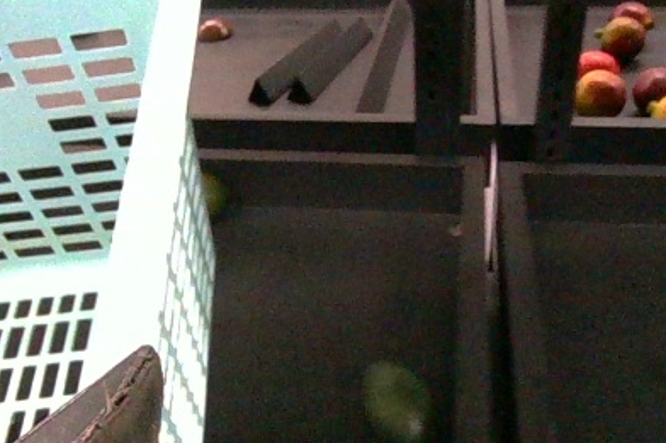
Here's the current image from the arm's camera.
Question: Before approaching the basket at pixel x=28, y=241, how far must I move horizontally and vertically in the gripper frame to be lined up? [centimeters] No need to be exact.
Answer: Move the gripper 23 cm left and 14 cm down.

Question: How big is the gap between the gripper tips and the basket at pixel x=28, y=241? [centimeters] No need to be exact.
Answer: I estimate 38 cm.

